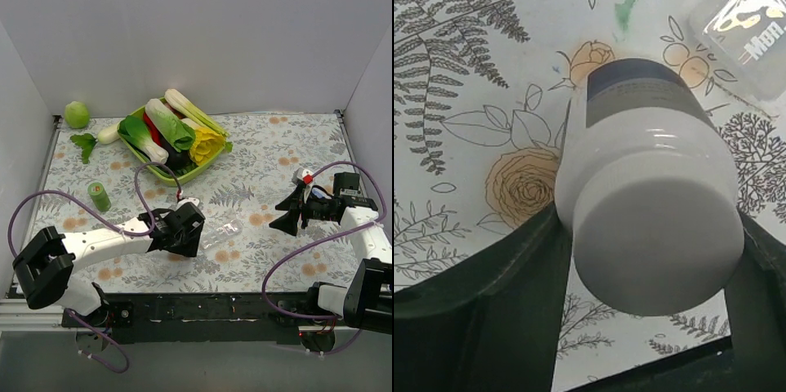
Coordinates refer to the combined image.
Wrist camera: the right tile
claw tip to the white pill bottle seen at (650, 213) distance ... 0.049 m.
